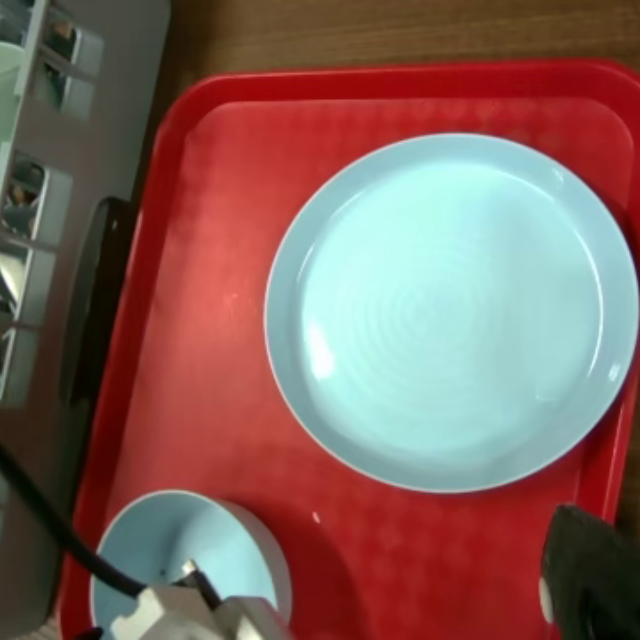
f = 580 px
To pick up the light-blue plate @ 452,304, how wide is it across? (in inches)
Approximately 7.3 inches
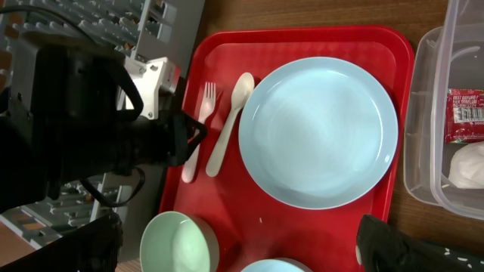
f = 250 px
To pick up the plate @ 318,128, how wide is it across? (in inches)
Approximately 7.2 inches
